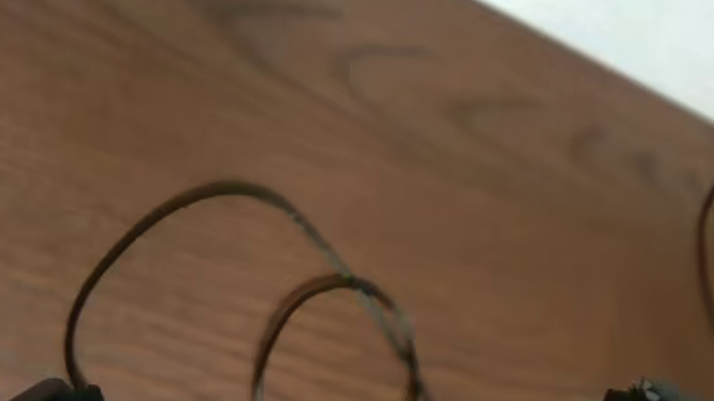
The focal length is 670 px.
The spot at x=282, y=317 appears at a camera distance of 42.2 centimetres.
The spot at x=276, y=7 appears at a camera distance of 46.0 centimetres.
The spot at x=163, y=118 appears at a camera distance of 40.7 centimetres.
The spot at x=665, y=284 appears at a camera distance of 62.6 centimetres.
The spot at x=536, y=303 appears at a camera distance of 53.9 centimetres.
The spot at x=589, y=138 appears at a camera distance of 60.3 centimetres.
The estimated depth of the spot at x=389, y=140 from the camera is 49.1 centimetres.
